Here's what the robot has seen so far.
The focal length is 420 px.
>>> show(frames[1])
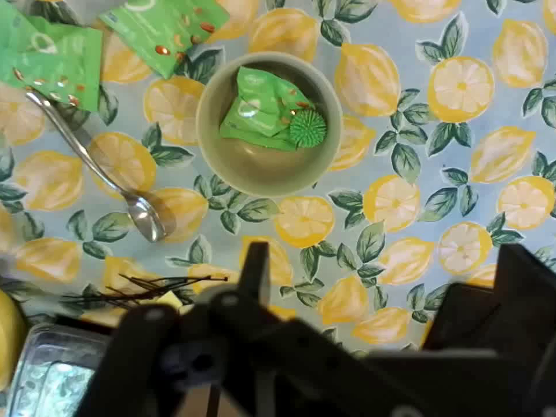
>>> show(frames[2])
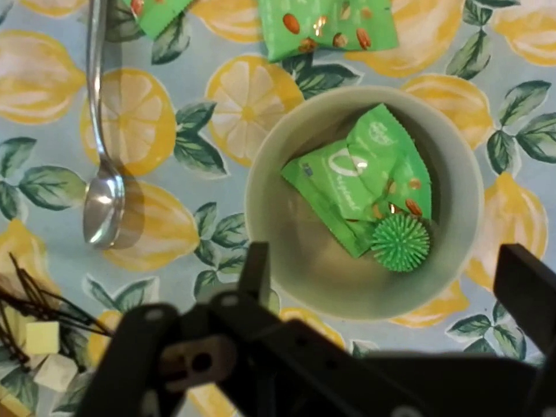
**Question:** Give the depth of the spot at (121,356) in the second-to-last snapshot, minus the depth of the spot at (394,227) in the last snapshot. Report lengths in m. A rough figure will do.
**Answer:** -0.18 m

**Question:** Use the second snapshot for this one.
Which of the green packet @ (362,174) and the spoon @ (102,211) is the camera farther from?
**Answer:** the spoon

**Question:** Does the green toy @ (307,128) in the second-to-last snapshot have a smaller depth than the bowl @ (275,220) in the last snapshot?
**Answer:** no

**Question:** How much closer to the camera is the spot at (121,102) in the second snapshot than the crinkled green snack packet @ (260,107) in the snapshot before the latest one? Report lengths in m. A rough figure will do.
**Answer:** 0.11 m

